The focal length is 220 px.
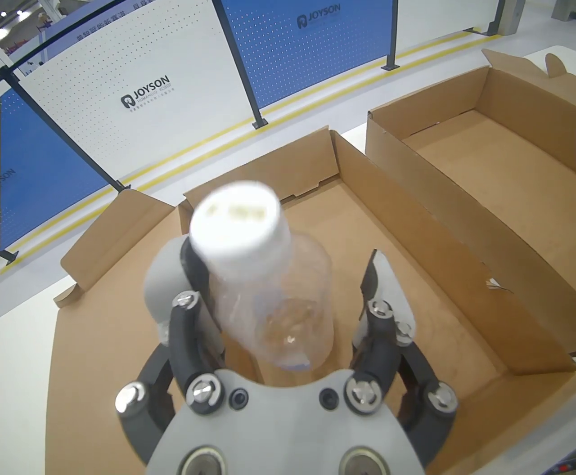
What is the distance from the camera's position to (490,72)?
276 millimetres

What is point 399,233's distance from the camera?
23.3cm

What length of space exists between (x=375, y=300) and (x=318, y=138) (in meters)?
0.239

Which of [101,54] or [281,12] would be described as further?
[281,12]

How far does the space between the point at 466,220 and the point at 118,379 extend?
1.211 ft

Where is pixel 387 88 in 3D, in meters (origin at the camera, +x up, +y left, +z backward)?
(1.411, -0.917, -1.833)

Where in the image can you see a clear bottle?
(275,305)

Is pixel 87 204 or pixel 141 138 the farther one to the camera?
pixel 87 204

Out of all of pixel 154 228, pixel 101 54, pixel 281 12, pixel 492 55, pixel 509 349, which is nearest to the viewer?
pixel 509 349

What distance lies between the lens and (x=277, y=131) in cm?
191.0

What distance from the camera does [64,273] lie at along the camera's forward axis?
1667 mm

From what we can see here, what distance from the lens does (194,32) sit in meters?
1.442

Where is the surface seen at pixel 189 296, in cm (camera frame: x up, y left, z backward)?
(-2.1, 4.1, -9.2)

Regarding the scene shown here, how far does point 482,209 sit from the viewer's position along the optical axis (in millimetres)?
176

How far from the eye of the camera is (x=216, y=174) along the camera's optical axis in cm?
179.4

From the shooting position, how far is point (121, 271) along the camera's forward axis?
0.272m

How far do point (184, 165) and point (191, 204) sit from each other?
2.041 metres

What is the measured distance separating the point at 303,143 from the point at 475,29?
3648 millimetres
